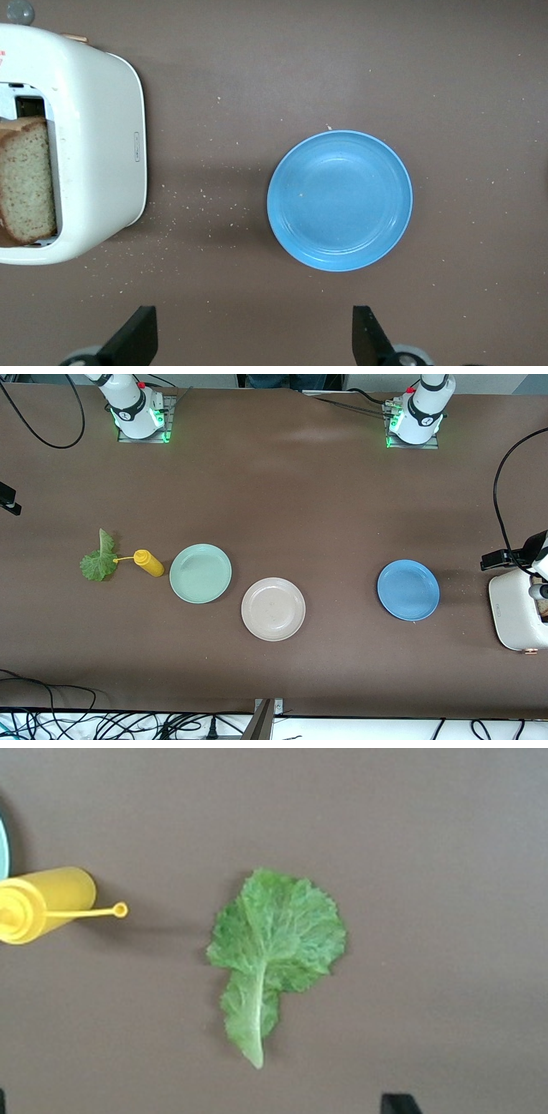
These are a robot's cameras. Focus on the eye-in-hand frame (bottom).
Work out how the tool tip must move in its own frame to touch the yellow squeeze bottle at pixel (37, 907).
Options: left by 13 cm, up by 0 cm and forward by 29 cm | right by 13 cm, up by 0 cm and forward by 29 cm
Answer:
left by 13 cm, up by 0 cm and forward by 29 cm
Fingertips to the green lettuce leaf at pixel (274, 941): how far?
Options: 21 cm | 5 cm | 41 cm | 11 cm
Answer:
41 cm
